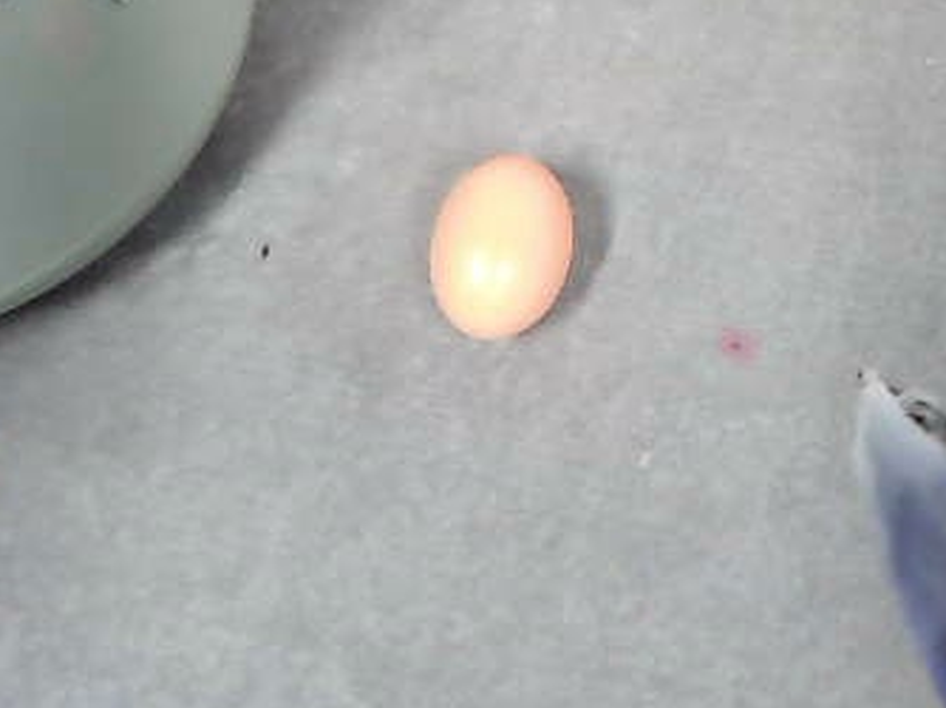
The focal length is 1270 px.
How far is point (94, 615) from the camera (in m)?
0.381
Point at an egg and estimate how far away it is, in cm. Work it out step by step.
Pixel: (499, 253)
Edges: (502, 157), (502, 335)
Size in pixels = 335 − 157 = 178 px
True size ≈ 5.5 cm
Distance from the camera = focal length × true size ÷ size in pixels = 1270 × 5.5 ÷ 178 = 39.2 cm
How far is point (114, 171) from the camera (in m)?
0.391
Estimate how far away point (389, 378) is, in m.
0.398
